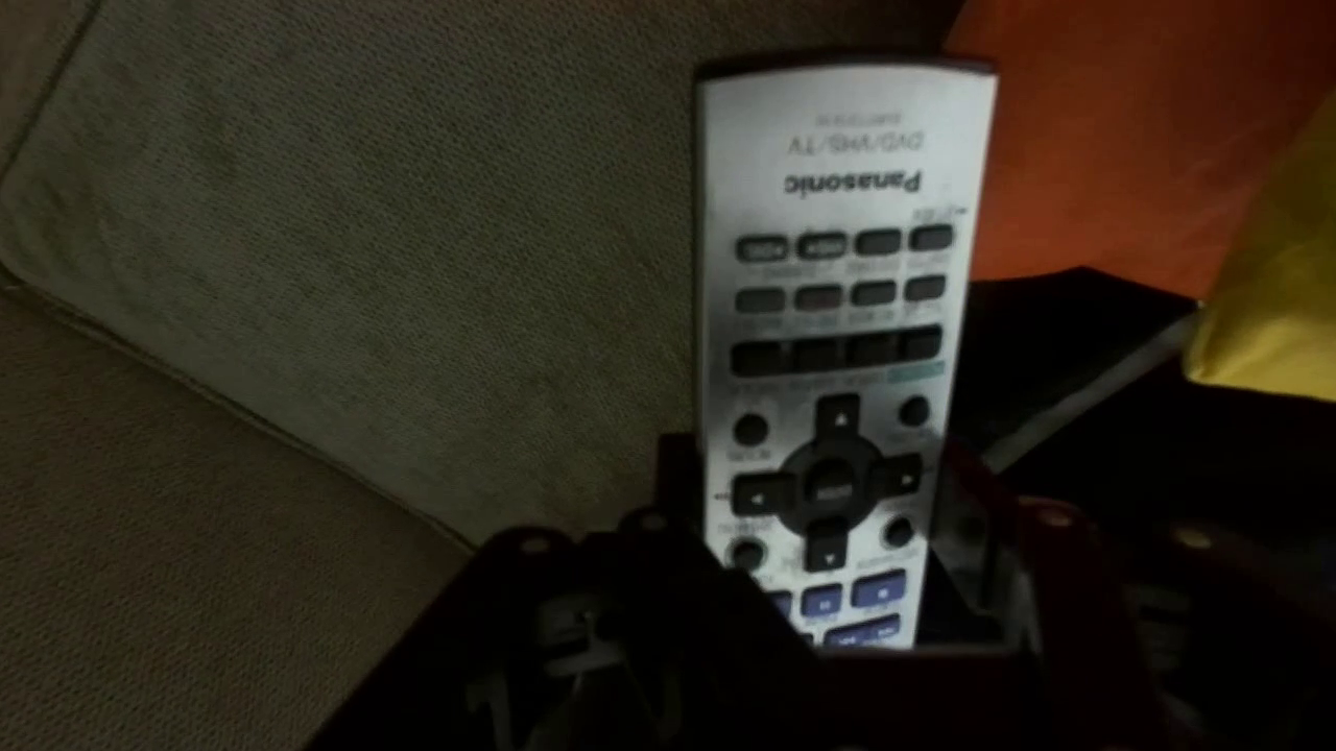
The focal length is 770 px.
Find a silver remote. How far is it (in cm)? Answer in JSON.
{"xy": [841, 144], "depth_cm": 12.4}
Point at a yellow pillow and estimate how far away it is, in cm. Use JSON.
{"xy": [1264, 342], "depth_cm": 14.6}
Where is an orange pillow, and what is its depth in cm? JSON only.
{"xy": [1162, 92], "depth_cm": 20.8}
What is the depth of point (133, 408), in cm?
33.6
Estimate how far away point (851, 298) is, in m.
0.136
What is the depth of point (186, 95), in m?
0.290
